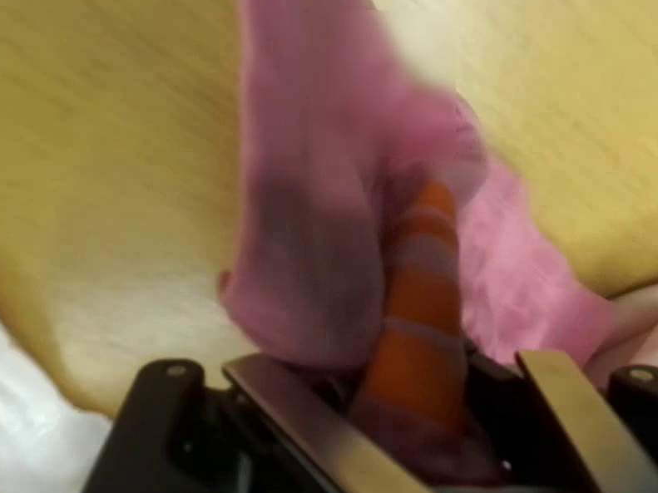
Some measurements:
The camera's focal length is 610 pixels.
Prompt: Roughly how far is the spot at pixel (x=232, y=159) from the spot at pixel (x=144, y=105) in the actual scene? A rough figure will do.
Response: roughly 3 centimeters

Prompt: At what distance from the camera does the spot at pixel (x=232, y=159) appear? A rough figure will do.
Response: Approximately 21 centimeters.

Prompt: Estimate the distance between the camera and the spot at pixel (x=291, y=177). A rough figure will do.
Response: It's 15 centimeters away.

